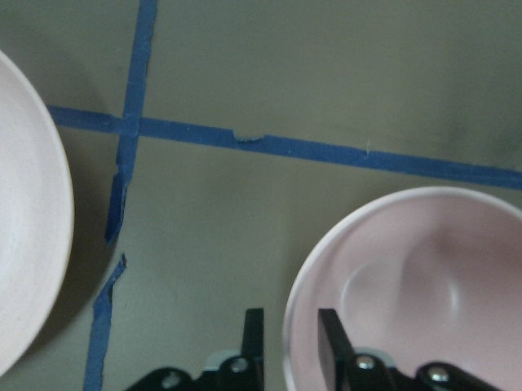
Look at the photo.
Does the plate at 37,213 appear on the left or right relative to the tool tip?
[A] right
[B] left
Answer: [B] left
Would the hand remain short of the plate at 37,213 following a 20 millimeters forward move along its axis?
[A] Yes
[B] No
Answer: [A] Yes
